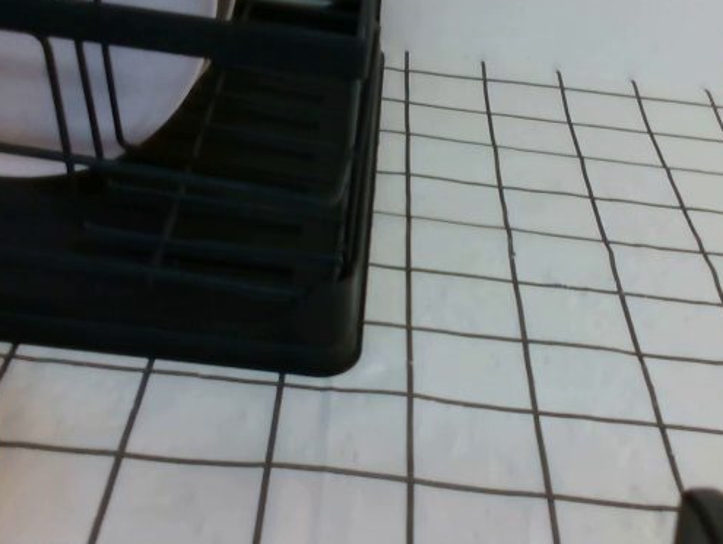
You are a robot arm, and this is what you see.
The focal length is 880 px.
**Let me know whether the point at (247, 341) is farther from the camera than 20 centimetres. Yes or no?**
Yes

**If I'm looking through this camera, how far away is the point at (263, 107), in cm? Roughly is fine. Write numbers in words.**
Fifty-one centimetres

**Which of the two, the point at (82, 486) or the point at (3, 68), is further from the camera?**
The point at (3, 68)

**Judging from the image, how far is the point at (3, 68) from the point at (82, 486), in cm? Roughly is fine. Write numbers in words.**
Eighteen centimetres

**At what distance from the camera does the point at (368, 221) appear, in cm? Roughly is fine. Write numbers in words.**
Forty-five centimetres

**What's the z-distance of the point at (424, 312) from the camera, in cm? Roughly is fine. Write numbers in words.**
Forty-one centimetres

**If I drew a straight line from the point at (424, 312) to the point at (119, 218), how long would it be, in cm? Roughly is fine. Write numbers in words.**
Fifteen centimetres

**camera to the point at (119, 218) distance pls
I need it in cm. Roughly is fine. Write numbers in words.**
Forty-one centimetres

